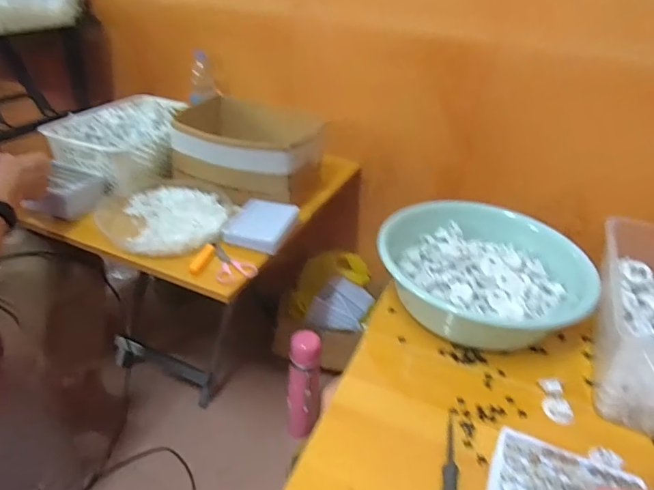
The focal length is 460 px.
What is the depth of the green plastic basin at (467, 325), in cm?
72.6
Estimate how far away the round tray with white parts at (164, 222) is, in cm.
86.3
